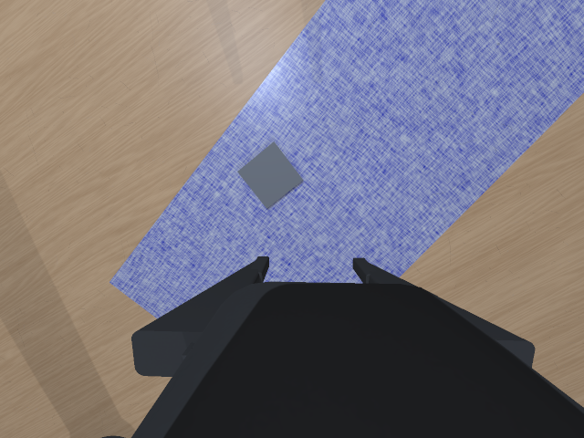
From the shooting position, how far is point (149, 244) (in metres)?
0.222

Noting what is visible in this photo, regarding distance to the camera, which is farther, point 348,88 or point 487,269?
point 487,269

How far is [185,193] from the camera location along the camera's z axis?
214 mm

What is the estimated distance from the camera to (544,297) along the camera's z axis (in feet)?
0.728

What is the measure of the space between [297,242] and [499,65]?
0.827 ft

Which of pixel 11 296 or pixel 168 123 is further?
pixel 11 296

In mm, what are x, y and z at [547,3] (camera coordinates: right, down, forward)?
(228, -192, 184)

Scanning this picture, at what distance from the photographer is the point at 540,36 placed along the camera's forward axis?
0.187 meters

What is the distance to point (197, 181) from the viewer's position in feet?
0.696

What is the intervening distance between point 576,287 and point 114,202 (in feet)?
1.634

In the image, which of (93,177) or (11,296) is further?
(11,296)

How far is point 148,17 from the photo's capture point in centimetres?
19.3

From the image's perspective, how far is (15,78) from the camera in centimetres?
20.3

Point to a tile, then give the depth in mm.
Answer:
(270, 175), 207 mm

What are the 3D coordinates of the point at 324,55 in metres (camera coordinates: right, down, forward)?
(0.030, -0.153, 0.193)

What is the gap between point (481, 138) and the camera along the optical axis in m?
0.200

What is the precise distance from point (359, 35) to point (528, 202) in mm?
234

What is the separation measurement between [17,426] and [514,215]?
63.2cm
